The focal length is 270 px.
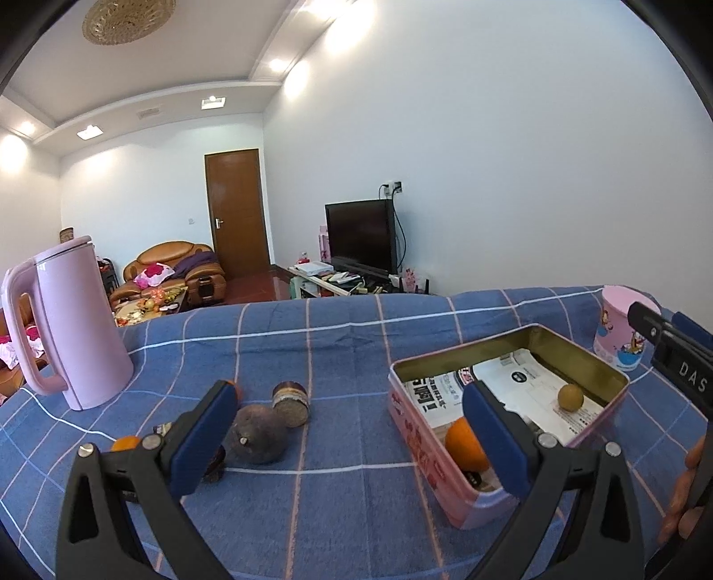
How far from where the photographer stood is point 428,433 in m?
0.159

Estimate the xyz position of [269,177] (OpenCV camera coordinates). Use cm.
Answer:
(-120.2, -194.8, 372.2)

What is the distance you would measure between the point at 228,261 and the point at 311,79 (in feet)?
9.574

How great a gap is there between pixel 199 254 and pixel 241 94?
2369mm

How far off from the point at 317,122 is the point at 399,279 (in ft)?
6.049

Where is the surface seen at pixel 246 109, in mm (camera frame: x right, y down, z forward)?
(-1636, -3130, 3333)

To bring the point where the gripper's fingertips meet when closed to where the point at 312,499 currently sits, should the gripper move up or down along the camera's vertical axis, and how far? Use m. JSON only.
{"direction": "down", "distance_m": 0.101}

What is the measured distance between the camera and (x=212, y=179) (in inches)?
138.35

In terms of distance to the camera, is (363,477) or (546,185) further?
(546,185)

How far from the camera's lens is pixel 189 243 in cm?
335.2

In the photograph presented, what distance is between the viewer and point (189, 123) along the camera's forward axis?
9.971 ft

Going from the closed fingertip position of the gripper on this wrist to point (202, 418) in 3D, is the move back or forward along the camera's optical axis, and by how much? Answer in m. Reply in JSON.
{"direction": "back", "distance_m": 0.056}

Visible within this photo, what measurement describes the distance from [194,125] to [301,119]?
2.164m

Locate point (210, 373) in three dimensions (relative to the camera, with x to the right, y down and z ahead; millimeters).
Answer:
(-171, 84, 301)

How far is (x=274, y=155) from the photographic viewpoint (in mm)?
3384

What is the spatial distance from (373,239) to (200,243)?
10.368 ft

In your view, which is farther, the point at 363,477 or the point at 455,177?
the point at 455,177

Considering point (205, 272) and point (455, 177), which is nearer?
point (455, 177)

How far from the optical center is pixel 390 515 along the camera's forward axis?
140mm

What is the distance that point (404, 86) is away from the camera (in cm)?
123.3

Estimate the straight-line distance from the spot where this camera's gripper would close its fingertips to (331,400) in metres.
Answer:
0.146

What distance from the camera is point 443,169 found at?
1.240m

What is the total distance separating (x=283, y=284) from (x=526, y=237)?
3.087m

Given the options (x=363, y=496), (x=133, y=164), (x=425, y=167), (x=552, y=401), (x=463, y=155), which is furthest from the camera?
(x=133, y=164)

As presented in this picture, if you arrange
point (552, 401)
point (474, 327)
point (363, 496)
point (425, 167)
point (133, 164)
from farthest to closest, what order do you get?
point (133, 164), point (425, 167), point (474, 327), point (552, 401), point (363, 496)

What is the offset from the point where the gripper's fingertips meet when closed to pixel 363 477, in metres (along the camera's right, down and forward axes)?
(0.011, 0.092, 0.041)

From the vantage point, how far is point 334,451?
200mm
